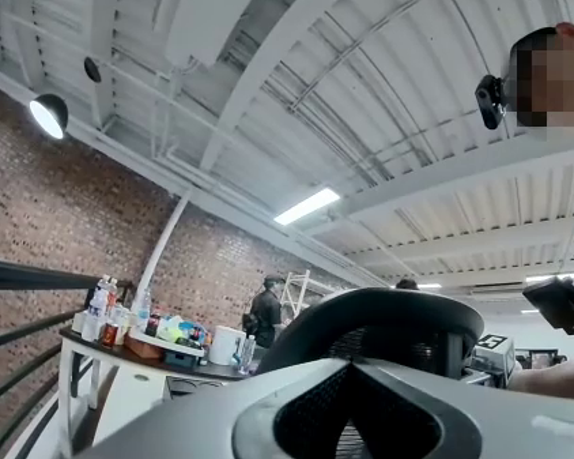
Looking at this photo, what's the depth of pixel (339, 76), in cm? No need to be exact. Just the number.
156
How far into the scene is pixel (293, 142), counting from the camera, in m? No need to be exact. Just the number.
2.42
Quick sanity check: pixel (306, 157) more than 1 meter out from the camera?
yep
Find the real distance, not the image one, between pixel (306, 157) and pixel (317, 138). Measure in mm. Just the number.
350
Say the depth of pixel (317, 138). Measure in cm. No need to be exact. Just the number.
224
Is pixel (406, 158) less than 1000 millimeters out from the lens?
nope
